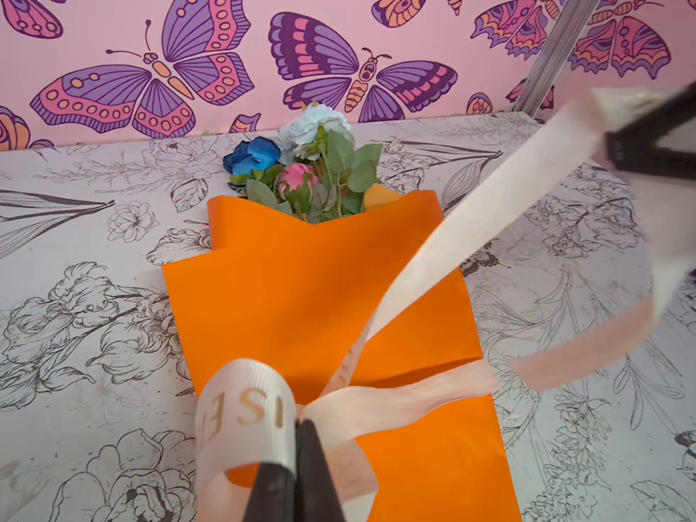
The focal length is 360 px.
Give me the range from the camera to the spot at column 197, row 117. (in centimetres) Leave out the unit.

52.9

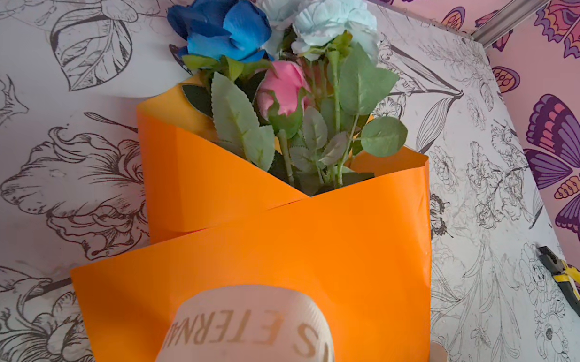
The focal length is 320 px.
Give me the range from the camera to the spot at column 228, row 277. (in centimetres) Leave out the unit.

19.5

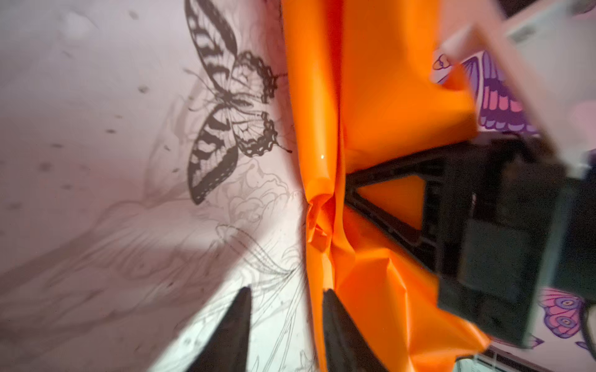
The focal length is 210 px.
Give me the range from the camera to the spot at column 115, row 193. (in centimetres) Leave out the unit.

7.5

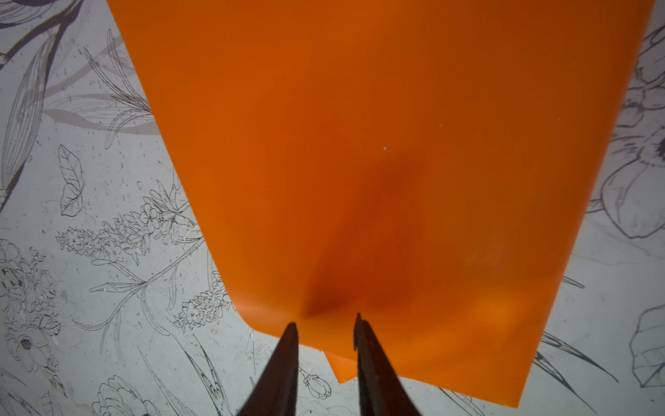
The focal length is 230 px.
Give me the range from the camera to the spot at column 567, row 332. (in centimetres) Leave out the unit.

12.9

